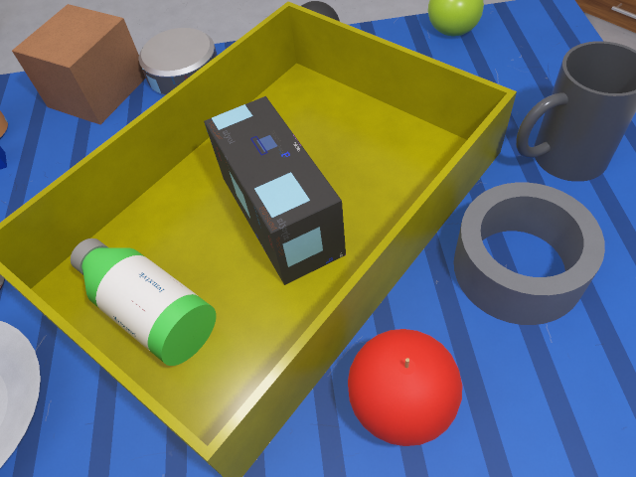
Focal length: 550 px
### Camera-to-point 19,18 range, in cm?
199.3 cm

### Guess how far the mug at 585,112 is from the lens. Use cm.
44.4 cm

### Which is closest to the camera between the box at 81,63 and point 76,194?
Point 76,194

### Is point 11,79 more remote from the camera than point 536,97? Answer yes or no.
Yes

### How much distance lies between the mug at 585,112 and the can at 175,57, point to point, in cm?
41.8 cm

